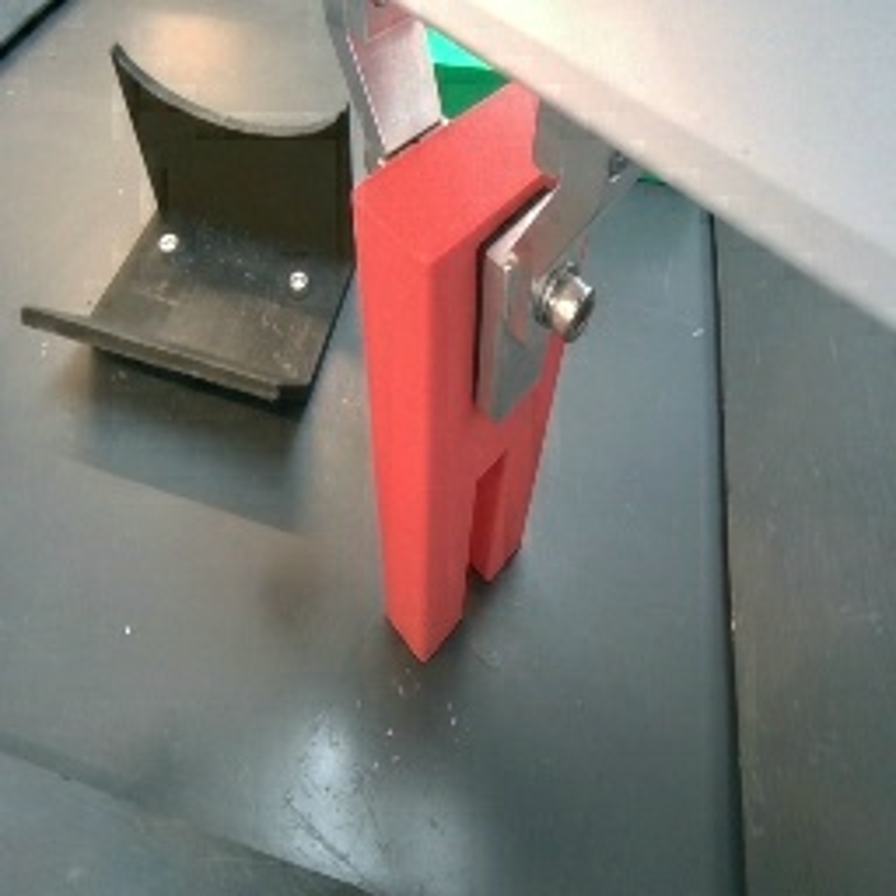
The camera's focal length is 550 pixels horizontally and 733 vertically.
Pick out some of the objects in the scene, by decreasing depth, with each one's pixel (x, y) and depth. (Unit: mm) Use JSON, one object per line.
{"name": "green object", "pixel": [463, 78], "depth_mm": 333}
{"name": "black plastic holder", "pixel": [243, 271], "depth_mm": 300}

